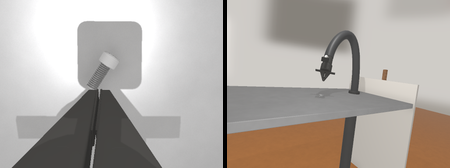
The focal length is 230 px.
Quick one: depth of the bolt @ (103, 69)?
193 millimeters.
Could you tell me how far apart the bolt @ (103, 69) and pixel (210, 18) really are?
104 millimeters.
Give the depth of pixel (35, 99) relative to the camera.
206 millimeters.
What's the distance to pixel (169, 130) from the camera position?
217 millimeters.
